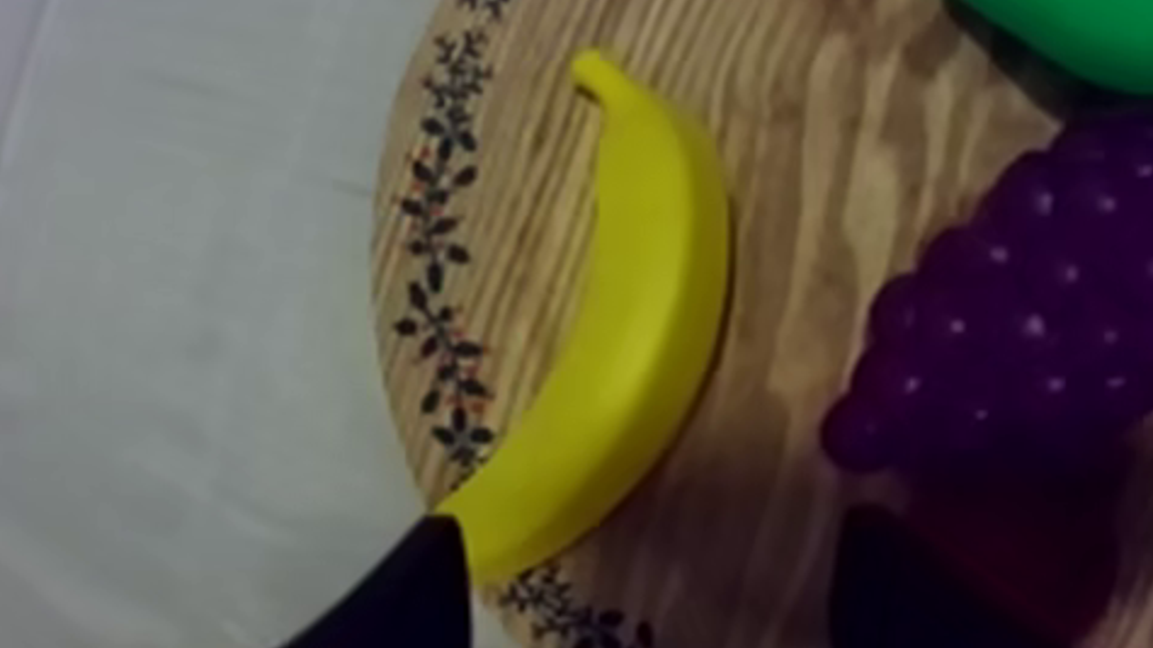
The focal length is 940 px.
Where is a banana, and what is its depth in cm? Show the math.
Position in the image: (595, 430)
Edges: (537, 561), (673, 108)
Span in the image = √((673 - 537)² + (561 - 108)²) = 473 px
True span ≈ 12.8 cm
Depth = focal length × true span / span in the image = 940 × 12.8 / 473 = 25.4 cm
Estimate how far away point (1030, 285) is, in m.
0.193
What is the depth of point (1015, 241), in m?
0.197
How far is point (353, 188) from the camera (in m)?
0.312
